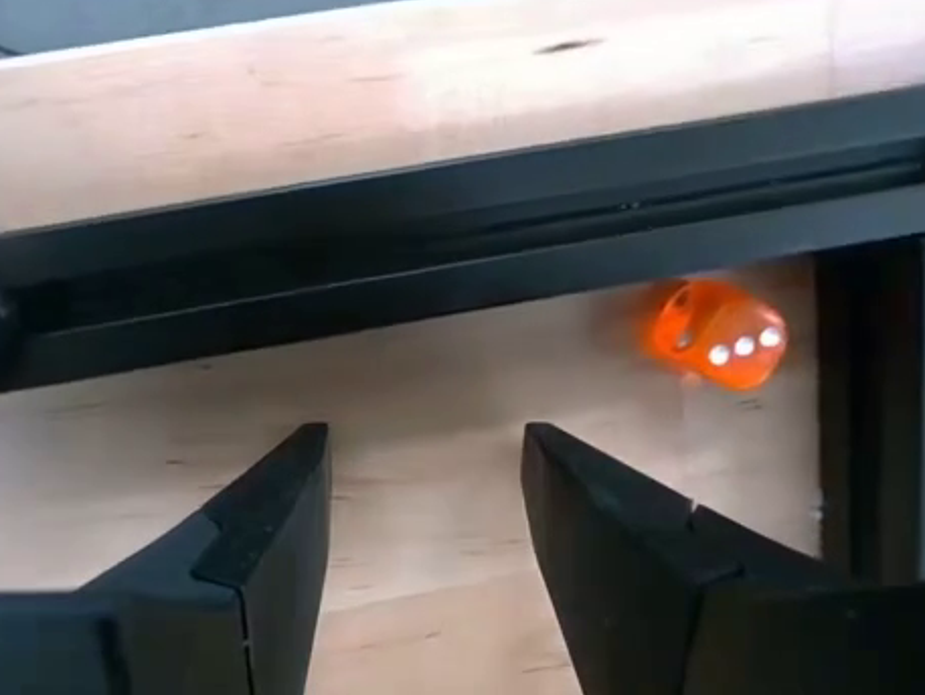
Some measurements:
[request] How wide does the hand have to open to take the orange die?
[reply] Approximately 0.8 in
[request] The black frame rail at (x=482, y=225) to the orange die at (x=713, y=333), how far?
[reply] Approximately 1.5 in
